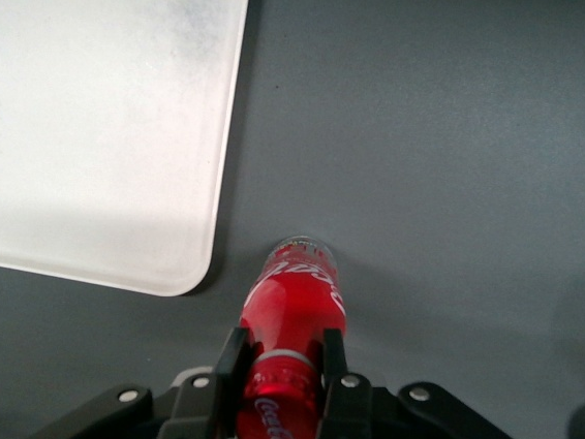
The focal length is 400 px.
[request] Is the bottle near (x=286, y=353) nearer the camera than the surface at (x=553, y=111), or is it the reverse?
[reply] The bottle near (x=286, y=353)
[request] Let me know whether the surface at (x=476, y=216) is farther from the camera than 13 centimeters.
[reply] Yes
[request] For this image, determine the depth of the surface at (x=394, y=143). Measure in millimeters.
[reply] 280 millimeters
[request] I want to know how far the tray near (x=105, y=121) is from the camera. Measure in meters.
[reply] 0.289 meters
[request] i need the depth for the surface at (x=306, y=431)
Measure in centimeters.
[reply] 11.8 centimeters
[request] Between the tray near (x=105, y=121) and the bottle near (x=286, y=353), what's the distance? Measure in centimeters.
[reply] 23.6 centimeters
